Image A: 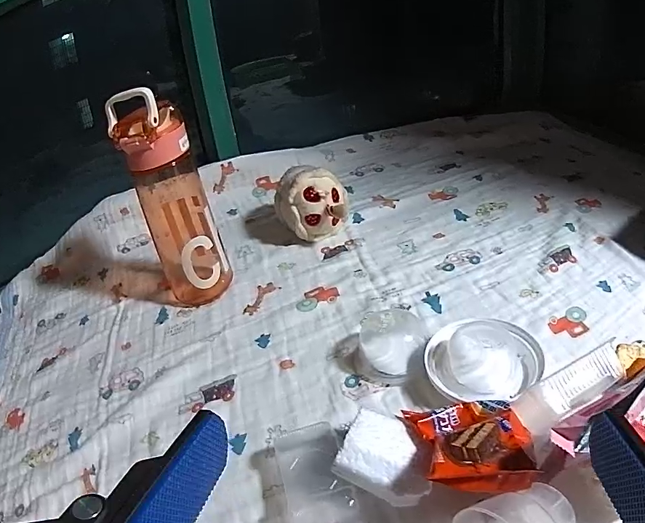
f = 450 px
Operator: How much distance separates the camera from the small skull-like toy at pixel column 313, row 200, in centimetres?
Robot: The camera is separated from the small skull-like toy at pixel column 313, row 200 by 50 cm.
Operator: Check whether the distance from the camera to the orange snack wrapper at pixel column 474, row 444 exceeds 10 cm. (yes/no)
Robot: Yes.
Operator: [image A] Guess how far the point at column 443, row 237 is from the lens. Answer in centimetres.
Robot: The range from the camera to the point at column 443, row 237 is 50 cm.
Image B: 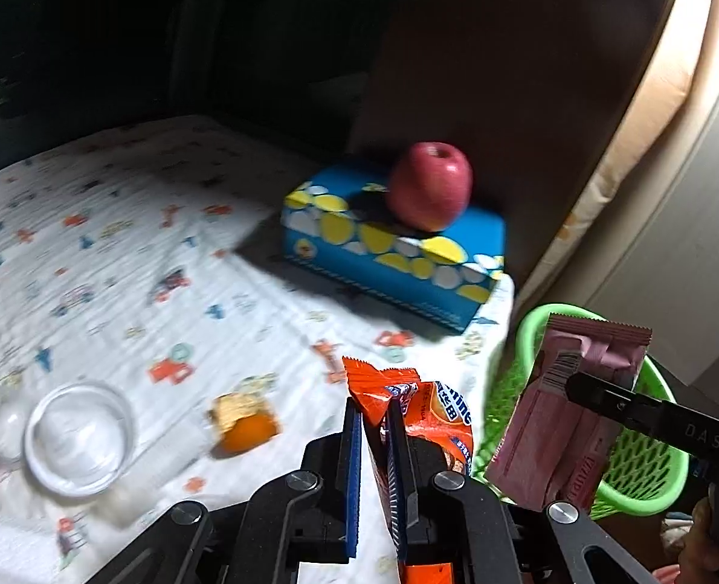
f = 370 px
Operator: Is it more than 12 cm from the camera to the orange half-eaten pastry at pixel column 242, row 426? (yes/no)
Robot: Yes.
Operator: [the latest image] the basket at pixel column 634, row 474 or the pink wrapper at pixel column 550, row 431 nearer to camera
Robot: The nearer to the camera, of the basket at pixel column 634, row 474 and the pink wrapper at pixel column 550, row 431, is the pink wrapper.
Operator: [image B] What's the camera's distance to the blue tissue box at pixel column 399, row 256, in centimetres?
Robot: The blue tissue box at pixel column 399, row 256 is at a depth of 35 cm.
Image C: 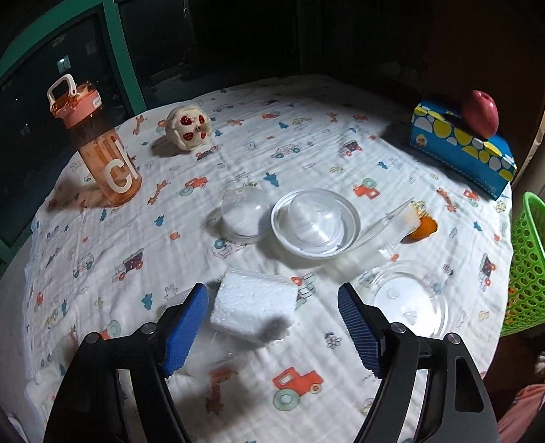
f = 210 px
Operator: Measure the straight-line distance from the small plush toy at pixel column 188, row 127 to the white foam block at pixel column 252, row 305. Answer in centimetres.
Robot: The direct distance between the small plush toy at pixel column 188, row 127 and the white foam block at pixel column 252, row 305 works out to 31 cm.
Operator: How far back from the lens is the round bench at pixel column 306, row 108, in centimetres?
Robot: The round bench at pixel column 306, row 108 sits 45 cm from the camera.
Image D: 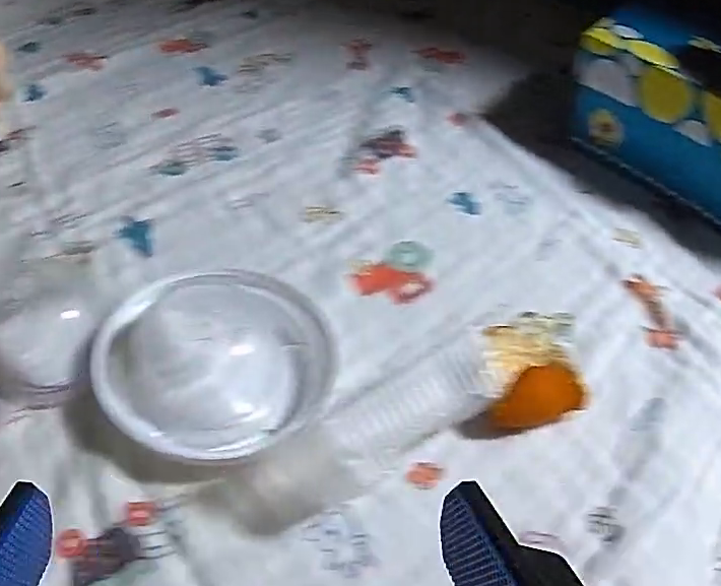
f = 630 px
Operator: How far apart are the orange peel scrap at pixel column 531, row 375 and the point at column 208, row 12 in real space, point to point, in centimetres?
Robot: The distance separating the orange peel scrap at pixel column 531, row 375 and the point at column 208, row 12 is roughly 43 cm.
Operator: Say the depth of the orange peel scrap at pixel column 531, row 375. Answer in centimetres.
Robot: The orange peel scrap at pixel column 531, row 375 is at a depth of 24 cm.
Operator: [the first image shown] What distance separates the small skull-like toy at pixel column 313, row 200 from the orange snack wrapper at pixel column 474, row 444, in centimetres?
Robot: The distance from the small skull-like toy at pixel column 313, row 200 to the orange snack wrapper at pixel column 474, row 444 is 34 cm.
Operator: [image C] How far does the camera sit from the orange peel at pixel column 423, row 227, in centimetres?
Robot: In camera coordinates, the orange peel at pixel column 423, row 227 has a depth of 20 cm.
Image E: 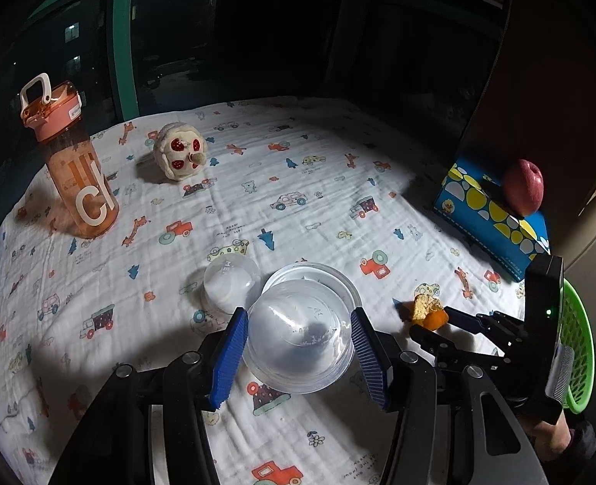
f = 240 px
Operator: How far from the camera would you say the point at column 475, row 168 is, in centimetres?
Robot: In this image, the depth of the point at column 475, row 168 is roughly 32 cm.
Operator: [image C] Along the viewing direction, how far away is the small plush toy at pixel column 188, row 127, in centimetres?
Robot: Along the camera's viewing axis, the small plush toy at pixel column 188, row 127 is 32 cm out.
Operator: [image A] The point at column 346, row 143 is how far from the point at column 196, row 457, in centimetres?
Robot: Going straight from the point at column 196, row 457 to the point at column 346, row 143 covers 68 cm.
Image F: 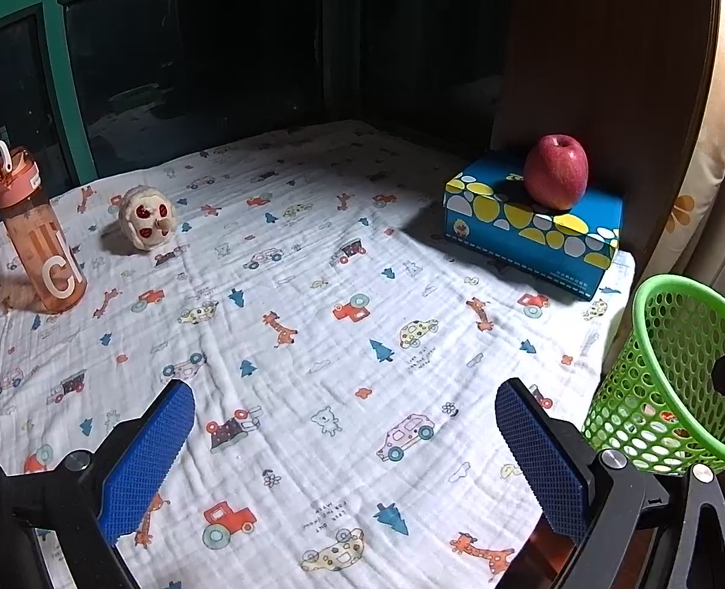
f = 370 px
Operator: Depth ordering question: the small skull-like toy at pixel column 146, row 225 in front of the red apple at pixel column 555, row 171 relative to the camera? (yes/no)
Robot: No.
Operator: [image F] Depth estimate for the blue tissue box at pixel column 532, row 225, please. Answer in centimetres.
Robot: Along the camera's viewing axis, the blue tissue box at pixel column 532, row 225 is 39 cm out.
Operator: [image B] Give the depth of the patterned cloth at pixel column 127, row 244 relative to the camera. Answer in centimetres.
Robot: The camera sees the patterned cloth at pixel column 127, row 244 at a depth of 37 cm.
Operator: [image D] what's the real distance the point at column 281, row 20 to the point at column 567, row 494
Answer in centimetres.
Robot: In the real scene, the point at column 281, row 20 and the point at column 567, row 494 are separated by 43 cm, point to point.
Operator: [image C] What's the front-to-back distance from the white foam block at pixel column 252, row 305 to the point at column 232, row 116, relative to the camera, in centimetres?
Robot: Depth-wise, the point at column 232, row 116 exceeds the white foam block at pixel column 252, row 305 by 30 cm.
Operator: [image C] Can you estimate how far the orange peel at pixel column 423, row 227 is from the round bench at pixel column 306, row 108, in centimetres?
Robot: As the crow flies, the round bench at pixel column 306, row 108 to the orange peel at pixel column 423, row 227 is 38 cm.
